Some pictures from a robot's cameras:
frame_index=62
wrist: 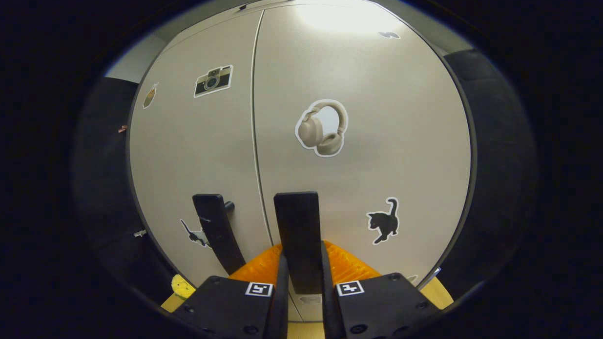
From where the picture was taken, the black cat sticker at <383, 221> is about 135 mm away.
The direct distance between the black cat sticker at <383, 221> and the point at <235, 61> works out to 248 mm.
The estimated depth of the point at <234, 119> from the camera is 129 mm.
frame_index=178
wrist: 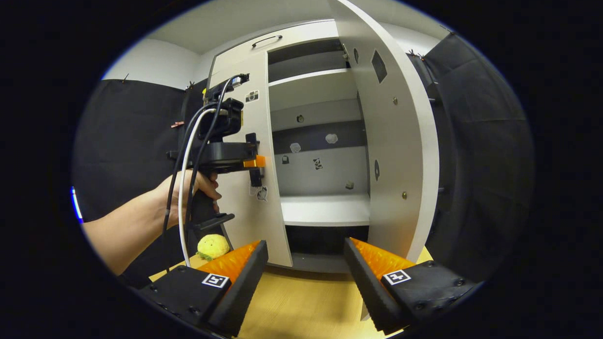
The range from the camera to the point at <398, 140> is 121 mm.
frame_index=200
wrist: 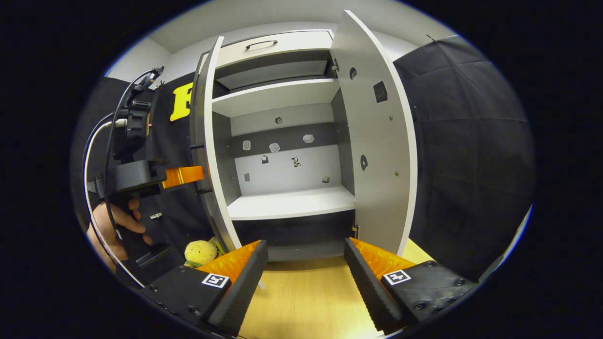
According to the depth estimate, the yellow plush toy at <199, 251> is 429 mm from the camera.
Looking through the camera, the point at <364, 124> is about 276 mm away.
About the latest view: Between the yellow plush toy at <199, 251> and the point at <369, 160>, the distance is 666 mm.
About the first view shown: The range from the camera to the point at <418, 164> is 125 mm.
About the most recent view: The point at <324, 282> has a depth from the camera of 377 mm.
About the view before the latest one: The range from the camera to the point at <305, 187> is 585 mm.
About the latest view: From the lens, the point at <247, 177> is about 622 mm away.
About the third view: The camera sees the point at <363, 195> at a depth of 337 mm.
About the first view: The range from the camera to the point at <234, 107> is 127 mm.
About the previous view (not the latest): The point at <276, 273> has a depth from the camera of 444 mm.
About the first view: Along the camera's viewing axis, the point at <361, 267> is 79 mm out.
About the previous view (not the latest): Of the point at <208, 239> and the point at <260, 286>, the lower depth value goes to the point at <260, 286>.
